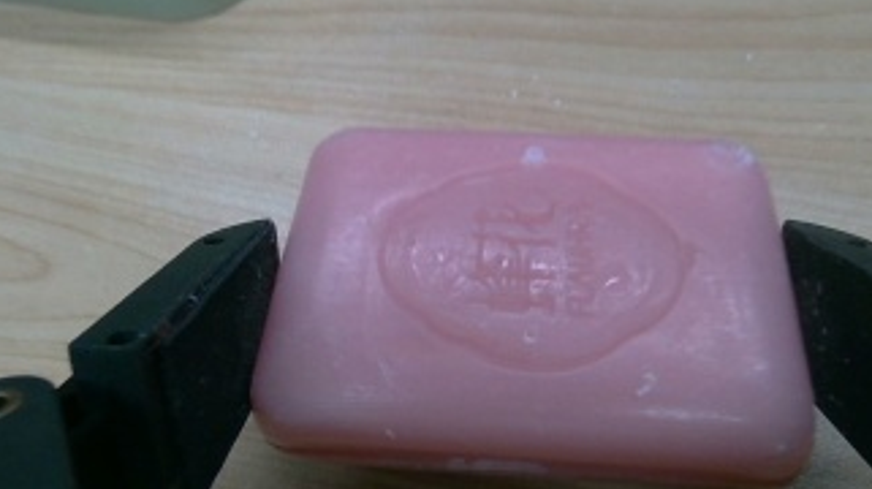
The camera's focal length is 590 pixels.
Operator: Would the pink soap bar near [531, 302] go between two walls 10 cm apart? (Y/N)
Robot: Y.
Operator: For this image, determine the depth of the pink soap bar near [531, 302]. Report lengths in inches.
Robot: 3.0 in.
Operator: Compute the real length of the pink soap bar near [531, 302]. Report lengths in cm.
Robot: 7.0 cm.
